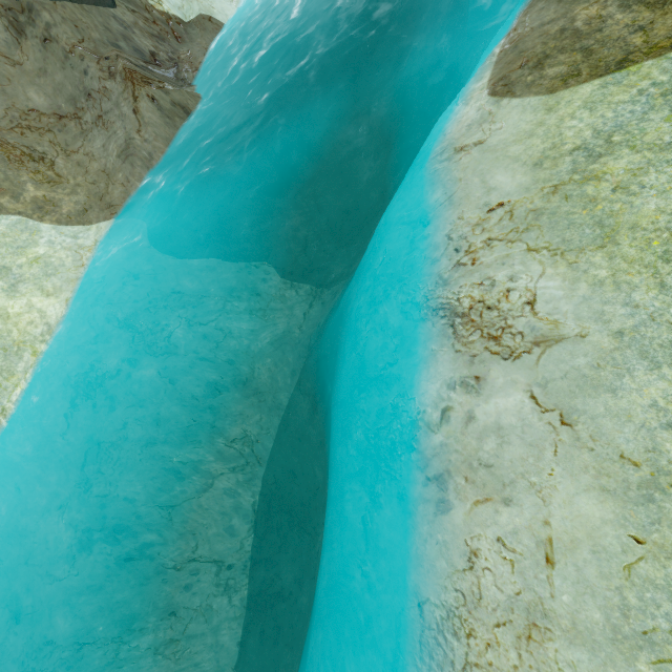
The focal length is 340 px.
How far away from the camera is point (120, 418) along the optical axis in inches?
432

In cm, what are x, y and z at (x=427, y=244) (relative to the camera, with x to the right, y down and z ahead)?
(162, -162, 594)

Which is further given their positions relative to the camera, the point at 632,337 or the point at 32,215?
the point at 32,215

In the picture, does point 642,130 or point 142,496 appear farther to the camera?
point 142,496

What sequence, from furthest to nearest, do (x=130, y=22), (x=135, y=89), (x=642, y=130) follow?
(x=130, y=22)
(x=135, y=89)
(x=642, y=130)

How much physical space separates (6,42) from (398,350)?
18.9 metres

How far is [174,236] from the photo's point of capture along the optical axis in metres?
13.3

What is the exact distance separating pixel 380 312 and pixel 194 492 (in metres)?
9.68

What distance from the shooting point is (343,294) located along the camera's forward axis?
10547 millimetres

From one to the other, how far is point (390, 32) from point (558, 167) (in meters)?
14.4

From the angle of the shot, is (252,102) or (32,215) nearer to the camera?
(32,215)

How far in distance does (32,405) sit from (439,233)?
522 inches

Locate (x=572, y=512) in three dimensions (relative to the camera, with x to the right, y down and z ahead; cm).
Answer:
(241, 180, 342)

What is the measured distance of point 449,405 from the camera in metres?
4.59

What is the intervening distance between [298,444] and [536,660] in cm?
914

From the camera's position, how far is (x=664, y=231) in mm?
3949

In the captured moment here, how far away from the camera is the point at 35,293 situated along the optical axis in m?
11.8

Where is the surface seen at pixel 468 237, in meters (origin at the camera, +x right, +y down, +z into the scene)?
(2.12, -1.57, 5.37)

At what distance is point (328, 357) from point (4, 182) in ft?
46.0

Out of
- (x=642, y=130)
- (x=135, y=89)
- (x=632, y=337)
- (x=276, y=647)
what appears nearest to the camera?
(x=632, y=337)

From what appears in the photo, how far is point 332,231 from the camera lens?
48.9 ft

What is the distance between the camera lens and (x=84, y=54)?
12570 millimetres

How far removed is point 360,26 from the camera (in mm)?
15594
